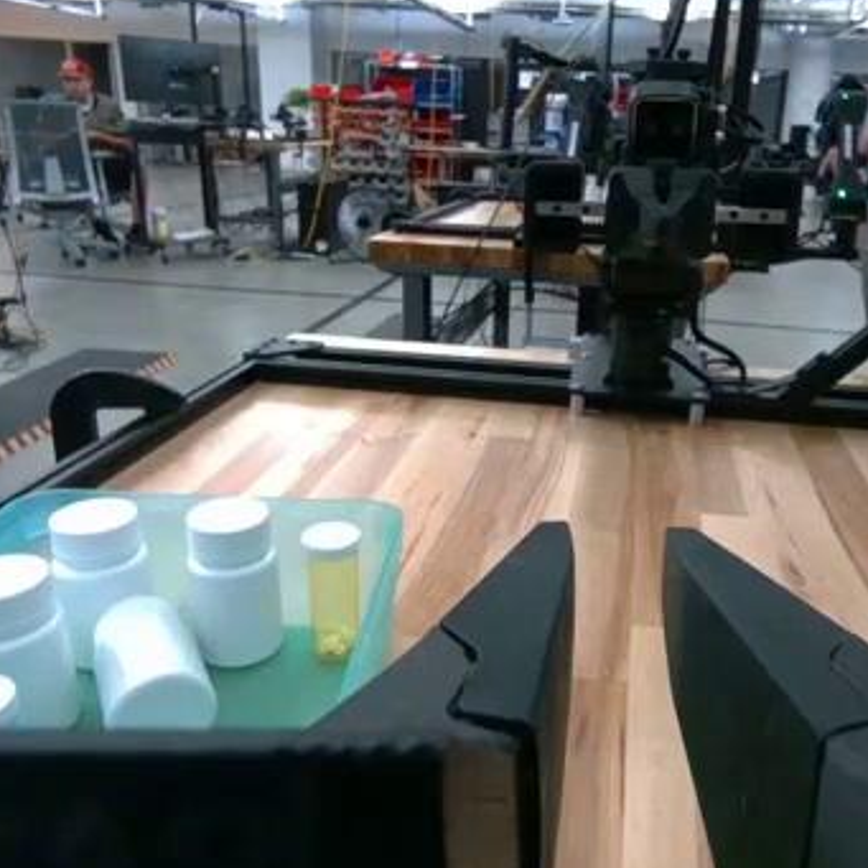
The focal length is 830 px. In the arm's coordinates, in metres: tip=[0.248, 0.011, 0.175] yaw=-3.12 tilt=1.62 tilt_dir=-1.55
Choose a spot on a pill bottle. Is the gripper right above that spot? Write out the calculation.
Pill bottle: pixel (332, 538)
Where the gripper would land: below the picture
Error right in the picture: about -0.107 m
Error up in the picture: about 0.247 m
Picture right, in the arm's axes = (cos(yaw), sin(yaw)) = (cos(-3.12), sin(-3.12)) = (-1.000, -0.022)
Picture up, in the arm's axes = (-sin(yaw), cos(yaw)) = (0.022, -1.000)
Move = error right * picture right + error up * picture up = -0.107 * (-1.000, -0.022) + 0.247 * (0.022, -1.000) = (0.112, -0.245) m
Goal = tip + move = (0.248, 0.011) + (0.112, -0.245) = (0.360, -0.234) m
Length of the move = sqrt(0.112^2 + (-0.245)^2) = 0.269 m
Lined up (within 0.02 m)? 0.269 >= 0.02, so no
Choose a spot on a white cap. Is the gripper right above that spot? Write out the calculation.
White cap: pixel (95, 533)
Where the gripper would land: below the picture
Error right in the picture: about -0.204 m
Error up in the picture: about 0.226 m
Picture right, in the arm's axes = (cos(yaw), sin(yaw)) = (cos(-3.12), sin(-3.12)) = (-1.000, -0.022)
Picture up, in the arm's axes = (-sin(yaw), cos(yaw)) = (0.022, -1.000)
Move = error right * picture right + error up * picture up = -0.204 * (-1.000, -0.022) + 0.226 * (0.022, -1.000) = (0.209, -0.222) m
Goal = tip + move = (0.248, 0.011) + (0.209, -0.222) = (0.457, -0.211) m
Length of the move = sqrt(0.209^2 + (-0.222)^2) = 0.305 m
Lined up (within 0.02 m)? 0.305 >= 0.02, so no
